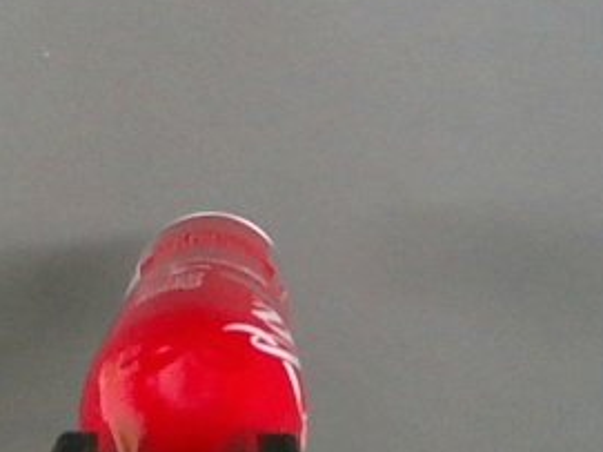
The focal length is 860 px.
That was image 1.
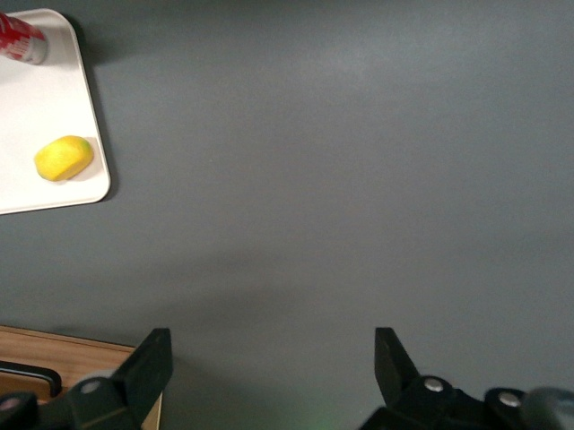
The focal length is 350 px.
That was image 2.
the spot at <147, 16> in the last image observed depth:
46.0 centimeters.
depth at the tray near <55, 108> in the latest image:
48.2 centimeters.
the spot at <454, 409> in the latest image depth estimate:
8.7 centimeters.
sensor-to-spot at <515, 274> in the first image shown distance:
49.8 centimeters.
